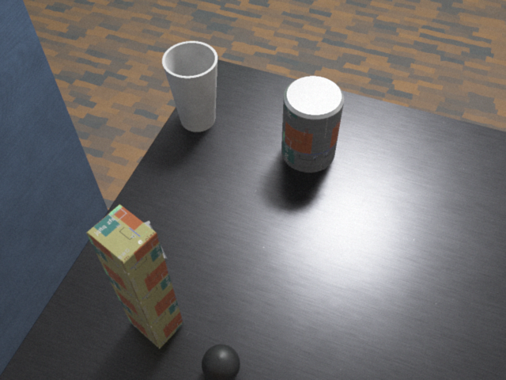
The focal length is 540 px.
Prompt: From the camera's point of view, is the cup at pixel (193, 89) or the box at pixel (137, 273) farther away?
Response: The cup.

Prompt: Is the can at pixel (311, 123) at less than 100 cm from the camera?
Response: Yes.

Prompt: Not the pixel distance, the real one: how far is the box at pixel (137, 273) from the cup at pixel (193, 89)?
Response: 31.1 cm.

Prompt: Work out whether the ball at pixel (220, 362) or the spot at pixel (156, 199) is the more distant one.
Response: The spot at pixel (156, 199).

